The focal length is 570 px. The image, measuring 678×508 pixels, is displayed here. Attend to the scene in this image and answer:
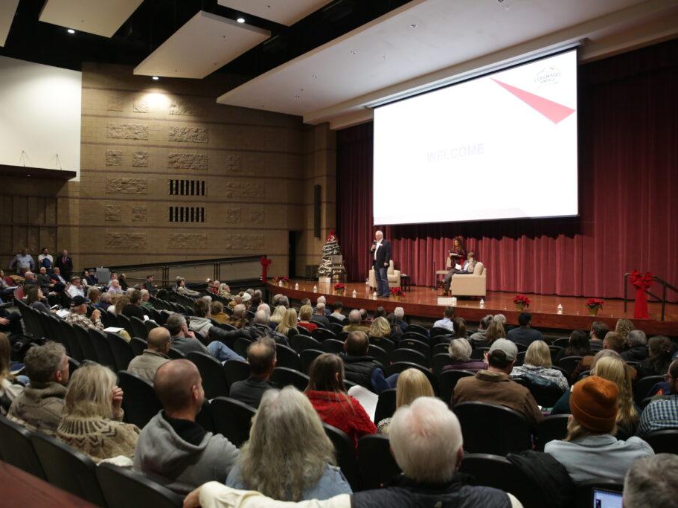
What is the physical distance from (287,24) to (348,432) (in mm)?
10910

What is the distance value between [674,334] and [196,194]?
512 inches

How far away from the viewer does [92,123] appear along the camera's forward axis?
15890 mm

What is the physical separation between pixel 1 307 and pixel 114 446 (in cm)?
637

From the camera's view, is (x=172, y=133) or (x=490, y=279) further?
(x=172, y=133)

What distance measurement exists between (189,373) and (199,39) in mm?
11985

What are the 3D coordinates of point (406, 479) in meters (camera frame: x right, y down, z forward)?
(0.17, 0.57, 1.44)

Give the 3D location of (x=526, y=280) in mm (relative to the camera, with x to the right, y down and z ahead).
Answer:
(3967, 567, 12102)

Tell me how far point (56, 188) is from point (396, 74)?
9633 mm

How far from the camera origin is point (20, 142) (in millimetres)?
14624

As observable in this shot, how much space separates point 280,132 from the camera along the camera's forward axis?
17.4 m

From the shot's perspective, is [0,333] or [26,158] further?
[26,158]

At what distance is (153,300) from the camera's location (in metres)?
9.44

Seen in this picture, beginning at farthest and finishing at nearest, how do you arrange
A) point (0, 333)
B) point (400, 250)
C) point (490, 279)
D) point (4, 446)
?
point (400, 250) → point (490, 279) → point (0, 333) → point (4, 446)

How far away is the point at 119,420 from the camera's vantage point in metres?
2.65

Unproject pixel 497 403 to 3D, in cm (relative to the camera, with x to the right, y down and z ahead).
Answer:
(80, 75, 288)

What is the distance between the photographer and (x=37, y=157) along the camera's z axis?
49.1 feet

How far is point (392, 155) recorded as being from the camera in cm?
1413

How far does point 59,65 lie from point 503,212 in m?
12.4

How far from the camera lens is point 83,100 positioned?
15764 mm

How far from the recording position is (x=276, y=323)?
6.58 m

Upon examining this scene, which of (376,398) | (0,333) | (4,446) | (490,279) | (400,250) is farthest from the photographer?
(400,250)

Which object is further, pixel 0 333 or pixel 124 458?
pixel 0 333
